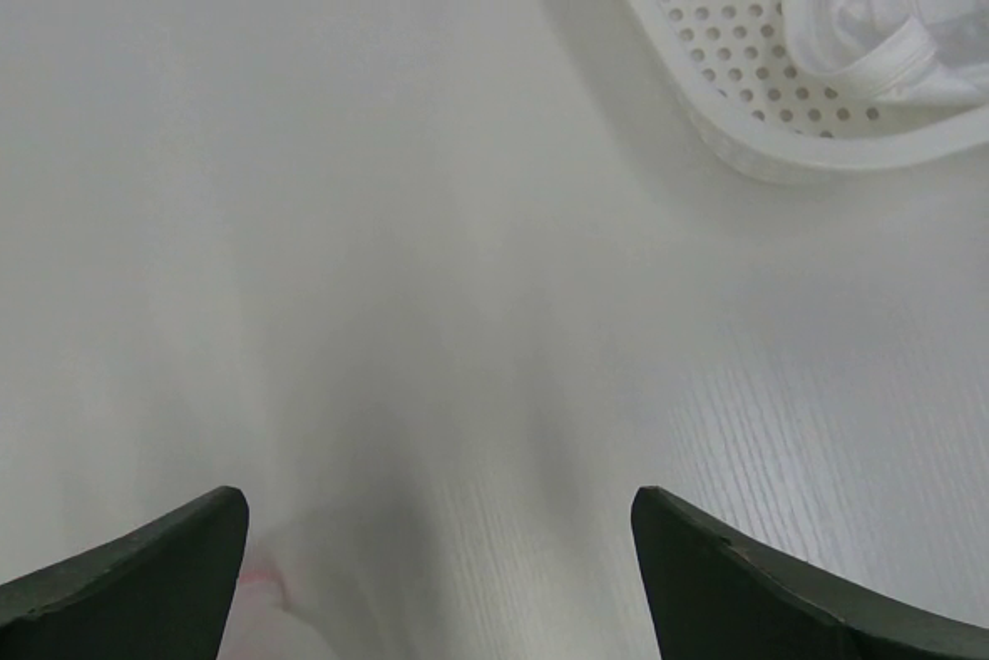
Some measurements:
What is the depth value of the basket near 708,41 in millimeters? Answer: roughly 318 mm
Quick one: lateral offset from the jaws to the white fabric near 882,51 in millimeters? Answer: right: 167 mm
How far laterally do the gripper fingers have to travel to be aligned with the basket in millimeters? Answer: right: 129 mm
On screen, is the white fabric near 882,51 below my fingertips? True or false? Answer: false
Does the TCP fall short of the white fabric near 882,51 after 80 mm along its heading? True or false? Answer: true
